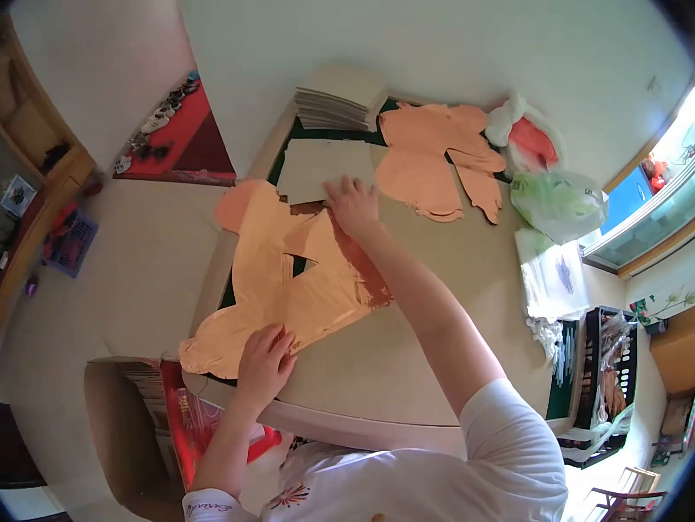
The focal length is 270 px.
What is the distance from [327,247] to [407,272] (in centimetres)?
20.7

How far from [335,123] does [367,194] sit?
0.852ft

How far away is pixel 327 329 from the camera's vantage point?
1.494 ft

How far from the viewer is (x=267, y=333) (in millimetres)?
402

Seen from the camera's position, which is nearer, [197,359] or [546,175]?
[197,359]

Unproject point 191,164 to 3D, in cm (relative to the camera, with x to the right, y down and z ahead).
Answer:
(-101.7, -63.3, 145.5)

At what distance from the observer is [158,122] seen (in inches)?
63.88

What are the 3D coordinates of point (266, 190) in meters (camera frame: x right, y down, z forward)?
(-0.173, -0.151, 0.543)

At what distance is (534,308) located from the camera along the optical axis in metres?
0.472

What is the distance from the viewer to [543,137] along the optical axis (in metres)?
0.618

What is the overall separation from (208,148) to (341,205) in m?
1.552

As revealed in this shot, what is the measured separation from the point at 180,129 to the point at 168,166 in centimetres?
48.7

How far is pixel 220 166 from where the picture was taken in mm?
1468

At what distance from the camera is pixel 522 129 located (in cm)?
63.7

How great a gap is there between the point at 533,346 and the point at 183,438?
76.9 cm

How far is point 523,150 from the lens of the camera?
641mm

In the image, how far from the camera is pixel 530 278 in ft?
1.634

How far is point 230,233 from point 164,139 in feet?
6.120

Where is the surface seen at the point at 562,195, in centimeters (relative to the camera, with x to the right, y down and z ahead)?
(52.9, -15.5, 48.0)

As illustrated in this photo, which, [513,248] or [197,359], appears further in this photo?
[513,248]
